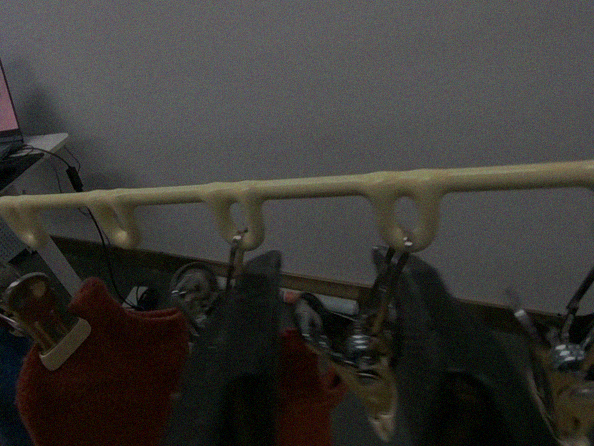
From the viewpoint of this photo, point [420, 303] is 0.074 metres away.
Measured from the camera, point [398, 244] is 0.089 metres away.
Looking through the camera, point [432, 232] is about 0.089 metres away.
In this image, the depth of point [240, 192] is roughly 0.098 metres.
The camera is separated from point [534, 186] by 0.079 metres.
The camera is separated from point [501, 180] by 0.080 metres.
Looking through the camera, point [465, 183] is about 0.082 metres away.
